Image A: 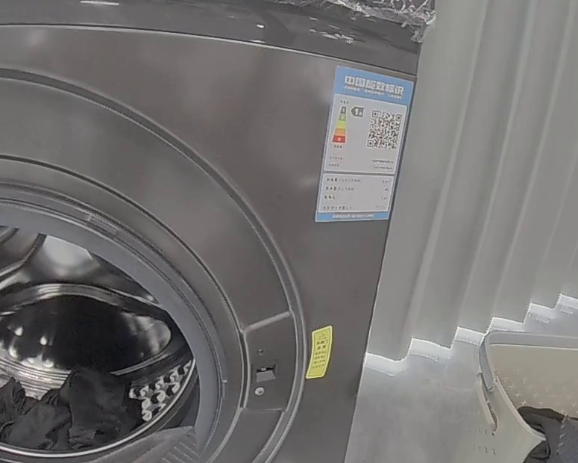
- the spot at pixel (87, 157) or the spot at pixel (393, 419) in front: spot at pixel (87, 157)
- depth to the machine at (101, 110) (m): 0.208
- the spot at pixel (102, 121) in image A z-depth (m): 0.211
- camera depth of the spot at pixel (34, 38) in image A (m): 0.179
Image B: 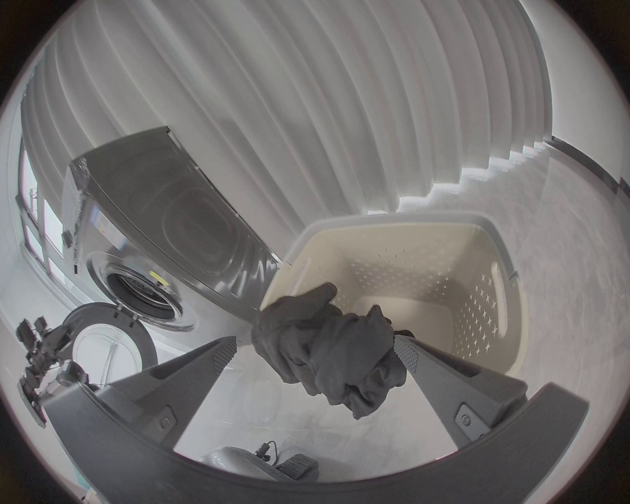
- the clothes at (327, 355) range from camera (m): 0.196
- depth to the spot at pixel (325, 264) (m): 0.424
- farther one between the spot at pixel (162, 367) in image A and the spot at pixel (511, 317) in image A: spot at pixel (511, 317) in image A
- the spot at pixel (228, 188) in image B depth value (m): 0.610
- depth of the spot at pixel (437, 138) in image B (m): 0.560
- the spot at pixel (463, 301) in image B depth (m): 0.300
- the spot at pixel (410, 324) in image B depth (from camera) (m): 0.450
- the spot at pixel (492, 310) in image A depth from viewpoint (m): 1.123
